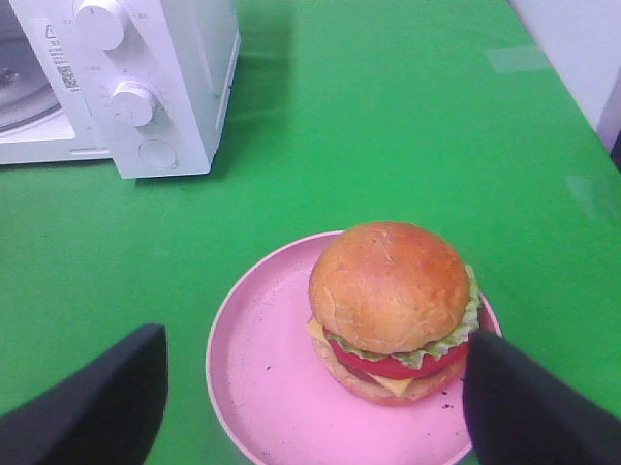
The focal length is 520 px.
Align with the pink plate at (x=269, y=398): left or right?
left

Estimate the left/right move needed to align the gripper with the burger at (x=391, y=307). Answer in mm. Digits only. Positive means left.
-48

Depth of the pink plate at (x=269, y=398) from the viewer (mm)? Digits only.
382

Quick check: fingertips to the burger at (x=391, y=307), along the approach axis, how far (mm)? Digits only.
183

